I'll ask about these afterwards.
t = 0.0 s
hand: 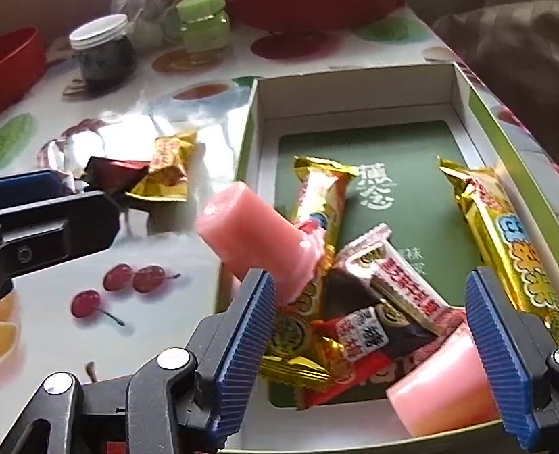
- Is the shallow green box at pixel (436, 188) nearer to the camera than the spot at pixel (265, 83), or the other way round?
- The shallow green box at pixel (436, 188) is closer to the camera.
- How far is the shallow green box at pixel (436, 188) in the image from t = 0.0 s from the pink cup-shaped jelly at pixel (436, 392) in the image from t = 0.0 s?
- 135 millimetres
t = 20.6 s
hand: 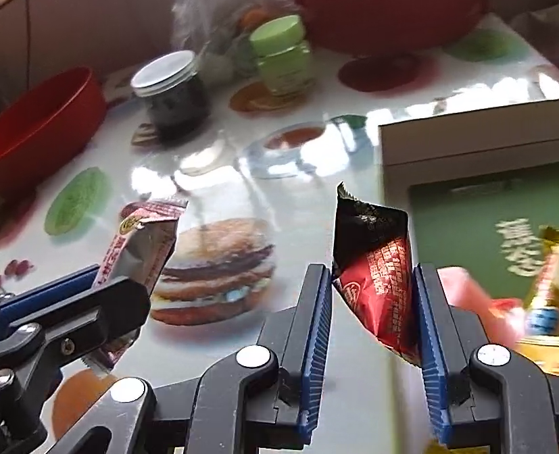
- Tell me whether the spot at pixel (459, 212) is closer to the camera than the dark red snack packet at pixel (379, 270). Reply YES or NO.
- NO
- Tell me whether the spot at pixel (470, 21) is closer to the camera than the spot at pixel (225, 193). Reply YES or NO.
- NO
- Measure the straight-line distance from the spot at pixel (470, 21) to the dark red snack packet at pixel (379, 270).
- 395 millimetres
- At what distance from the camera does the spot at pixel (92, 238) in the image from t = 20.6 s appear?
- 334 millimetres from the camera.
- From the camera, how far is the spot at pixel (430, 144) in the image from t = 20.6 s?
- It's roughly 248 millimetres from the lens.
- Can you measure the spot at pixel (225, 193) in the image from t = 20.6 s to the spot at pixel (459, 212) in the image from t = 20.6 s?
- 172 millimetres
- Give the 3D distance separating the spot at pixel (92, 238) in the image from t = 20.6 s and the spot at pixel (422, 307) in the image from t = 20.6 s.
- Just about 306 millimetres.
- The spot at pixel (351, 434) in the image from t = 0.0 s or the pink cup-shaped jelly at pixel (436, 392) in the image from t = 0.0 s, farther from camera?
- I think the spot at pixel (351, 434) in the image from t = 0.0 s.
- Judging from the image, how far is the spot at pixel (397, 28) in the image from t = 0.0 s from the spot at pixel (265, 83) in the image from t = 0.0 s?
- Roughly 221 millimetres in a straight line.
